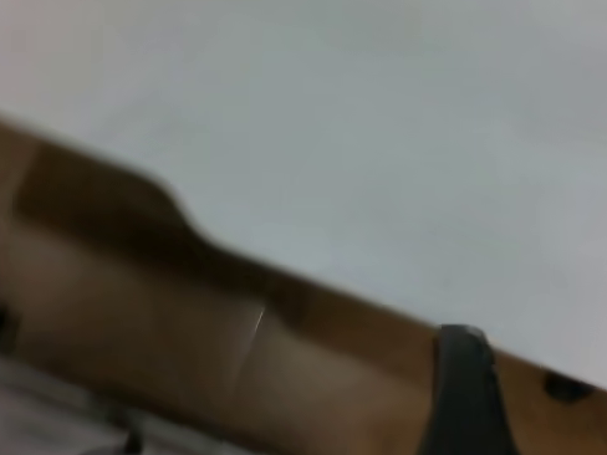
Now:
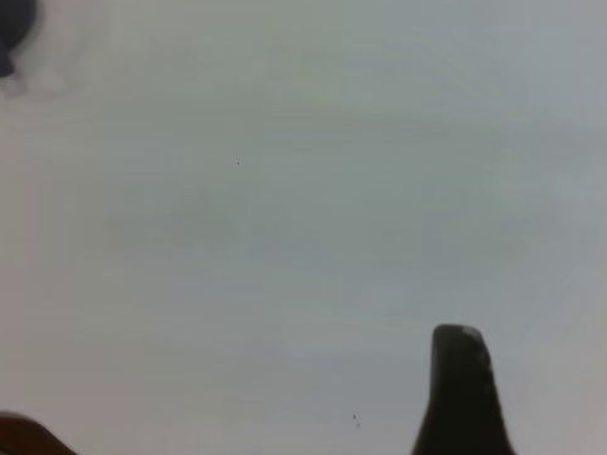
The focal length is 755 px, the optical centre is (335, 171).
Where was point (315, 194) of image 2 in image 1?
[479, 45]
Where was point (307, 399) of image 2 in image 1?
[417, 242]
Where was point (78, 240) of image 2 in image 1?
[239, 29]
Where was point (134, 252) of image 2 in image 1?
[289, 57]
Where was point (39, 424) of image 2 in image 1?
[174, 191]
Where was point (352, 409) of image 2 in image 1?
[456, 263]
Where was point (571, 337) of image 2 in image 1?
out of view
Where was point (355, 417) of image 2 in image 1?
[456, 271]
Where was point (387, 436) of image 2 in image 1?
[481, 297]
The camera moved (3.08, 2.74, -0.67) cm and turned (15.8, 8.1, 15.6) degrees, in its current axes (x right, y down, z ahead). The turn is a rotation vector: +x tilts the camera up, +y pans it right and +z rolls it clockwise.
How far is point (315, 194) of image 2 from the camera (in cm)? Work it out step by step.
Match in image 1: (479, 45)
Lens distortion: small
Corrected for the turn = (479, 45) rotated by (-15.8, -8.1, -15.6) degrees = (360, 234)
Shift in x = 360 − 315 = 45 px
Pixels from centre = 360 − 335 = 25 px
Depth = (focal length × move right − pixels from centre × move ahead) ÷ shift = (755 × 3.08 − 25 × (-0.67)) ÷ 45 = (2325.4 − (-16.75)) ÷ 45 = 2342.15 ÷ 45 = 52.0 cm
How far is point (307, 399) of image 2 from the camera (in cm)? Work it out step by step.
Match in image 1: (417, 242)
Lens distortion: small
Corrected for the turn = (417, 242) rotated by (-15.8, -8.1, -15.6) degrees = (359, 448)
Shift in x = 359 − 307 = 52 px
Pixels from centre = 359 − 335 = 24 px
Depth = (focal length × move right − pixels from centre × move ahead) ÷ shift = (755 × 3.08 − 24 × (-0.67)) ÷ 52 = (2325.4 − (-16.08)) ÷ 52 = 2341.48 ÷ 52 = 45.0 cm
